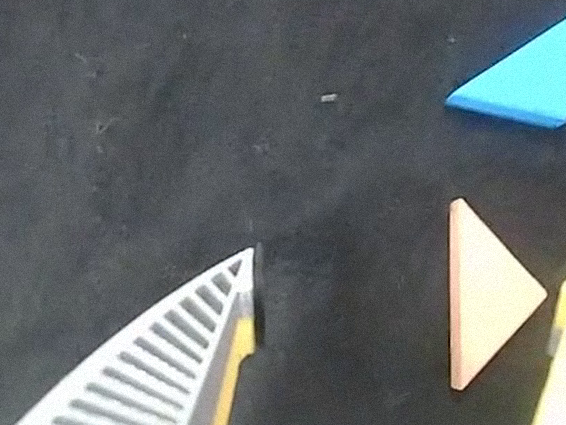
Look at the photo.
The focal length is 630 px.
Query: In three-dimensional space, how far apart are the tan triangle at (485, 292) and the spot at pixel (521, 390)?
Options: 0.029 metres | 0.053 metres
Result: 0.029 metres
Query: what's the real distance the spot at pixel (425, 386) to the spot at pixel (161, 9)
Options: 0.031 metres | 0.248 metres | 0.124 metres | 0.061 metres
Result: 0.124 metres
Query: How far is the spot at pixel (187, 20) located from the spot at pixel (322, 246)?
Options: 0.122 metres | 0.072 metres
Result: 0.072 metres
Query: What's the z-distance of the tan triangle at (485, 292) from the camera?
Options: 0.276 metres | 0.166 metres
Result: 0.166 metres
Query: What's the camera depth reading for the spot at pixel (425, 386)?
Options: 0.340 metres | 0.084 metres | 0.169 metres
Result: 0.169 metres
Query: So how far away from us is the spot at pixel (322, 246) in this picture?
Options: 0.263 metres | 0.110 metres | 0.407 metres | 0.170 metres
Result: 0.170 metres
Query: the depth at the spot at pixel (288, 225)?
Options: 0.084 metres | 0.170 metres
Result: 0.170 metres
